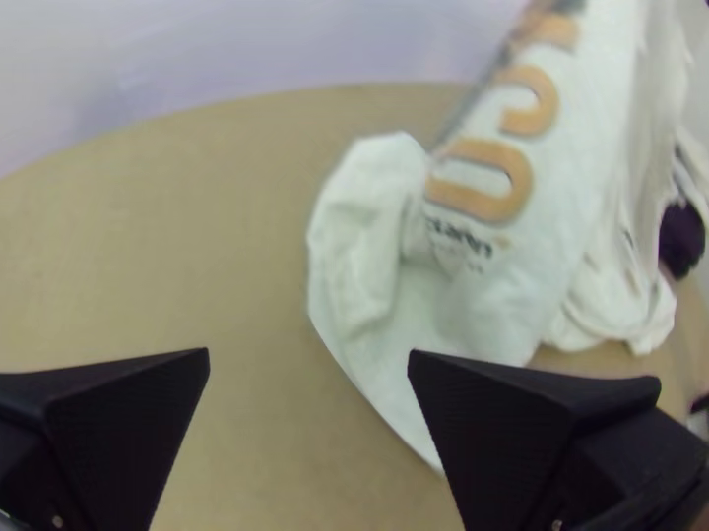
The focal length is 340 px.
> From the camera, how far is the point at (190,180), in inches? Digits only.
12.2
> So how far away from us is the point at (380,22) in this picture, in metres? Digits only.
0.464
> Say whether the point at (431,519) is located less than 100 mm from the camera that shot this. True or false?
False.
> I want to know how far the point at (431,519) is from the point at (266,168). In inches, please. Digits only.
14.1
